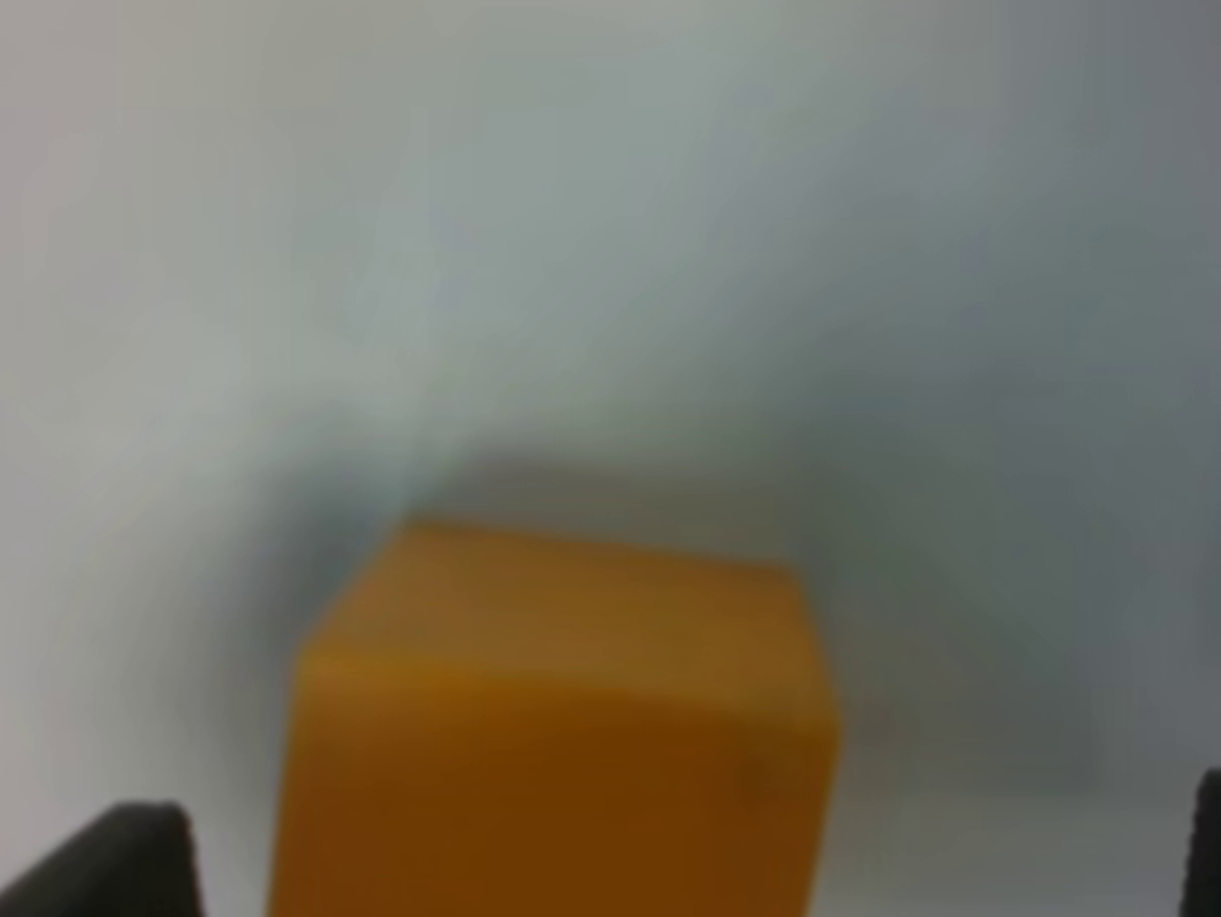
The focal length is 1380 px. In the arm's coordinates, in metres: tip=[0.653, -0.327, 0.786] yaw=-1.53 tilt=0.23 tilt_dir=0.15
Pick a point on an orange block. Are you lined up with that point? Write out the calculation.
Orange block: pixel (575, 704)
Where the gripper would land: (658, 797)
Offset right in the picture: about -0.006 m
Offset up in the picture: about 0.021 m
Picture right, in the arm's axes = (cos(yaw), sin(yaw)) = (cos(-1.53), sin(-1.53)) = (0.041, -0.999)
Picture up, in the arm's axes = (-sin(yaw), cos(yaw)) = (0.999, 0.041)
Move = offset right * picture right + offset up * picture up = -0.006 * (0.041, -0.999) + 0.021 * (0.999, 0.041) = (0.021, 0.007) m
New position = tip + move = (0.653, -0.327) + (0.021, 0.007) = (0.674, -0.320) m
Distance to move = sqrt(0.021^2 + 0.007^2) = 0.022 m
Lined up (within 0.02 m)? 0.022 >= 0.02, so no
